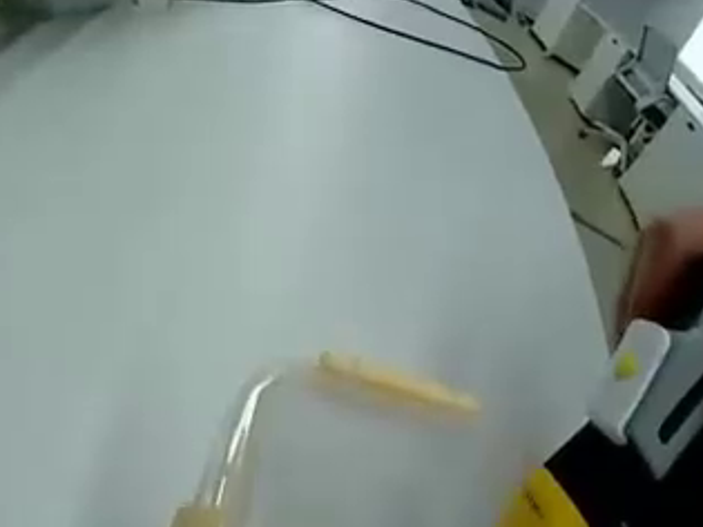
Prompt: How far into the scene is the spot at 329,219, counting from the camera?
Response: 30.4 centimeters

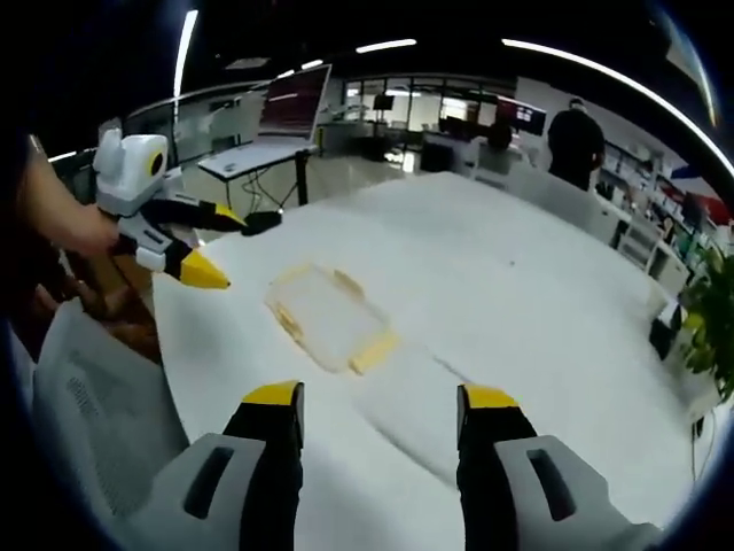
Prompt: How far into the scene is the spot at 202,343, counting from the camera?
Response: 25.1 centimeters

